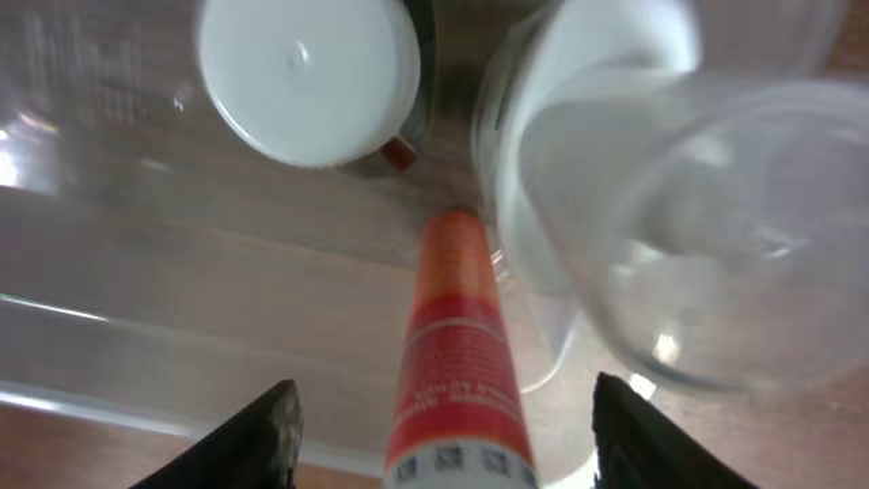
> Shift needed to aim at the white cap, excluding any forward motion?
left: 0.017m and up: 0.069m
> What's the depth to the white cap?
approx. 0.060m
